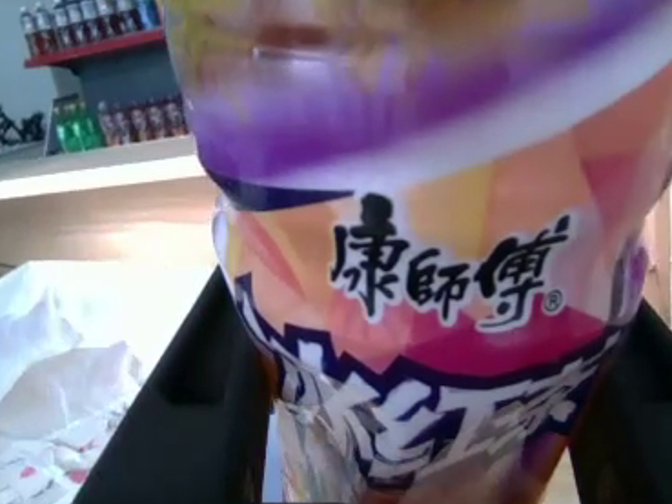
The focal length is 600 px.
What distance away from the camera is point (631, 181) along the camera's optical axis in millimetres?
63

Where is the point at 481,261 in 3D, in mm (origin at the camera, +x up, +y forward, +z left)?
(-1, 65, -16)

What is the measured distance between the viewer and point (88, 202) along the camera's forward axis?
2.379 ft

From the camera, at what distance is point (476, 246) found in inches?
2.51

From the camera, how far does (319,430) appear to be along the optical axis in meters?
0.088

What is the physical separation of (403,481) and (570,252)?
4.3 cm

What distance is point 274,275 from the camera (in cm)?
7.5

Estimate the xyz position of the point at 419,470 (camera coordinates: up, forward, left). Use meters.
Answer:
(-0.031, 0.086, -0.012)

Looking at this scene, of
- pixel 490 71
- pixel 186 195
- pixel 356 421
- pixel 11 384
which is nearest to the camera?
pixel 490 71

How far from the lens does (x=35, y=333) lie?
53.7cm

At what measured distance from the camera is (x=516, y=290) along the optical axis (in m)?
0.067

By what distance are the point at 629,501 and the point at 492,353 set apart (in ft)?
0.090

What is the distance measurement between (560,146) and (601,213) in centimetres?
1.1

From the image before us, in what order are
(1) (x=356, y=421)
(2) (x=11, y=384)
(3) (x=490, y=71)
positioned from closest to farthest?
(3) (x=490, y=71) → (1) (x=356, y=421) → (2) (x=11, y=384)

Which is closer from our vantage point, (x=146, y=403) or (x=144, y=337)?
(x=146, y=403)

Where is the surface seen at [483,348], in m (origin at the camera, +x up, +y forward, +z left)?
(-0.012, 0.071, -0.018)

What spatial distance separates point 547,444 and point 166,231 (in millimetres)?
658

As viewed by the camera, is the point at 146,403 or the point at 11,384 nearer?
the point at 146,403

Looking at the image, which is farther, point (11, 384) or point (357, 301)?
point (11, 384)

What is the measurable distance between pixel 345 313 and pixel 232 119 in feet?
0.085

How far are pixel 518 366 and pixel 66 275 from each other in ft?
1.694

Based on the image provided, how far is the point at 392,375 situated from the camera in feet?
0.245

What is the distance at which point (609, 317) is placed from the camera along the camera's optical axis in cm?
7.4
